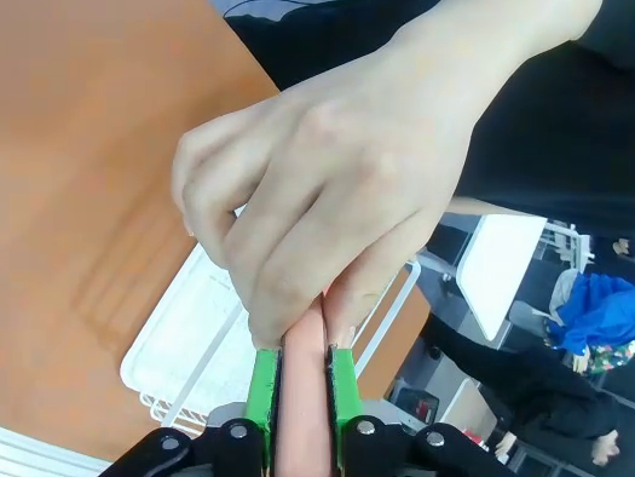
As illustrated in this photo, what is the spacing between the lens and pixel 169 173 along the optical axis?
525 mm

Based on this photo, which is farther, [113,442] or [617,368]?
[617,368]

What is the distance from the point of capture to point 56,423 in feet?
1.555

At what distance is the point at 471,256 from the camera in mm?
1168

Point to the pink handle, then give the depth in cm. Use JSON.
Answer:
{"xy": [304, 434], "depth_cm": 11.4}

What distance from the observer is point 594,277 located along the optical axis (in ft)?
5.733

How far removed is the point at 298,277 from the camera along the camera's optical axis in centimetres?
16.2

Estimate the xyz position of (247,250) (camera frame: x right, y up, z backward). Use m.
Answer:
(-0.027, -0.004, -0.170)

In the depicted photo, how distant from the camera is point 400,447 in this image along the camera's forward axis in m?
0.102

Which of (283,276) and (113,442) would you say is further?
(113,442)

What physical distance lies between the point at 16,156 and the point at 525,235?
158.2 centimetres

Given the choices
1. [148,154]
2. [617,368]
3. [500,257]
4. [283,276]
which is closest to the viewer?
[283,276]

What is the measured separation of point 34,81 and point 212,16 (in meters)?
0.237

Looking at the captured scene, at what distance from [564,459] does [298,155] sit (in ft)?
15.771

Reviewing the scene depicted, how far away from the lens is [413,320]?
43.53 inches

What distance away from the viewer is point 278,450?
11.1 centimetres

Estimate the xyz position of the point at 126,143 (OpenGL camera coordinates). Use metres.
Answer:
(-0.222, 0.113, -0.473)
